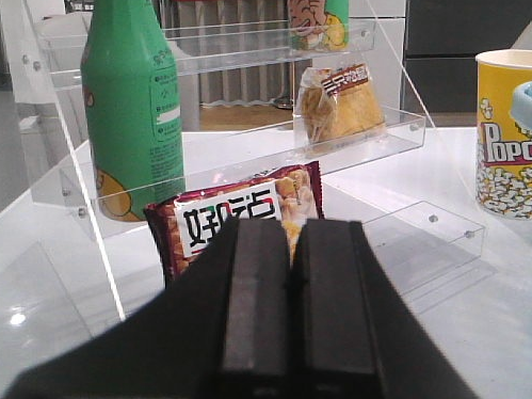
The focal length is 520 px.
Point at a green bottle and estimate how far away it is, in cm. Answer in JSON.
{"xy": [128, 69], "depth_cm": 35.0}
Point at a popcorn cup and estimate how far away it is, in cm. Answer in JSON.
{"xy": [504, 165], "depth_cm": 58.6}
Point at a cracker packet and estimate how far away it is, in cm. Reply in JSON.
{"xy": [184, 222], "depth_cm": 35.0}
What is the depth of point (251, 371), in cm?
7.1
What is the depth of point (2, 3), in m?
0.446
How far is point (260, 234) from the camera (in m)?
0.107
